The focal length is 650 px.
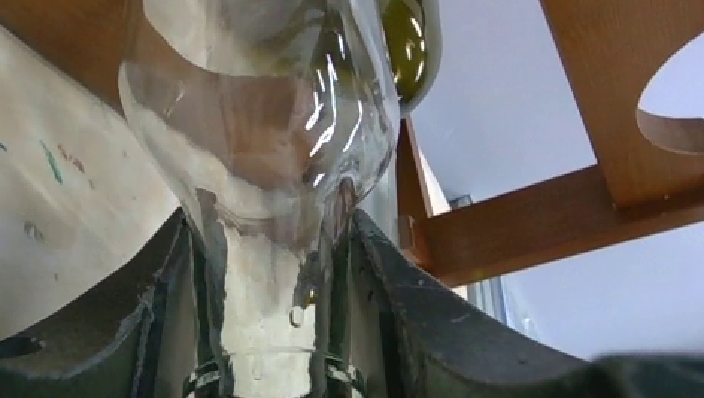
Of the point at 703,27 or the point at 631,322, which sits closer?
the point at 703,27

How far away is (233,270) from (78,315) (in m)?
0.031

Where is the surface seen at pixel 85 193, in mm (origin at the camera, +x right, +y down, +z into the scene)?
(-67, -1, 157)

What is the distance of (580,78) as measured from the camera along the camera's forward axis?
18.8 cm

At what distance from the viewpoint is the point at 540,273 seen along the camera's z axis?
72.3 cm

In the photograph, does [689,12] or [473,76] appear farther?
[473,76]

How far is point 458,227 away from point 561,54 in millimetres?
119

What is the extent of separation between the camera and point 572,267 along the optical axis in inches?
28.14

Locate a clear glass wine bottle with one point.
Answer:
(263, 49)

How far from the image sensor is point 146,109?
117mm

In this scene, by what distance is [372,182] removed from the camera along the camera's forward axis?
12.8 cm

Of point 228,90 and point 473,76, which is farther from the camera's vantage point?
point 473,76

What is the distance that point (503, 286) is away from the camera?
65.2 cm

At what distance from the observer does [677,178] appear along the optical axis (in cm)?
24.3

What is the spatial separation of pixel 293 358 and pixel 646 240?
658mm

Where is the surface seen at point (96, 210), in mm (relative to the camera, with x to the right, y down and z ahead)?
(-65, 3, 159)

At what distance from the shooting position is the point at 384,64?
0.129 metres

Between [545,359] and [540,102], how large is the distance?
1.873ft
